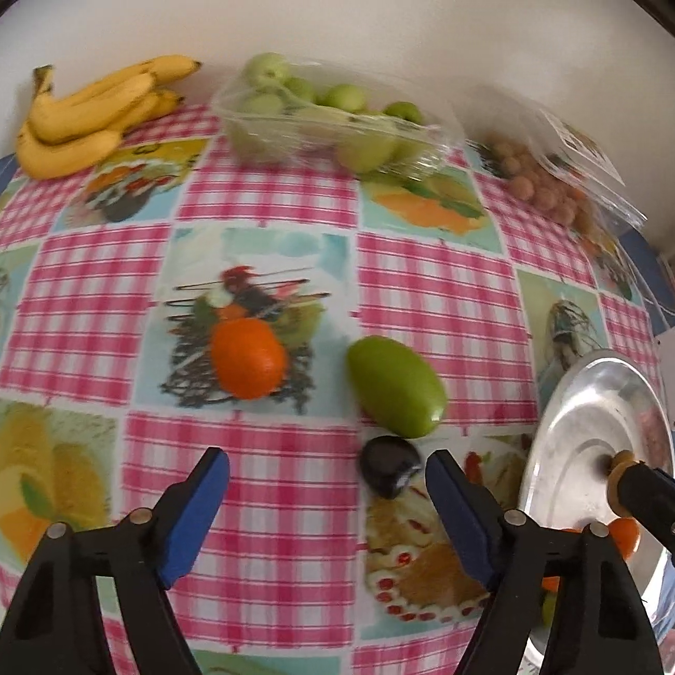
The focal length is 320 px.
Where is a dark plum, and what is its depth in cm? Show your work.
Location: (390, 464)
Endpoints: (366, 484), (409, 441)
Span in the image = sqrt((409 - 366)^2 + (484 - 441)^2) = 61 px
True span: about 2.8 cm
Distance = focal length * true span / span in the image = 320 * 2.8 / 61 = 14.7 cm
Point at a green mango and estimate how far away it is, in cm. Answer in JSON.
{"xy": [394, 385], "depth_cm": 13.9}
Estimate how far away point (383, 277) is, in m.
0.191
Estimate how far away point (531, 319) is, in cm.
19.9
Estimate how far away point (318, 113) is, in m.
0.165
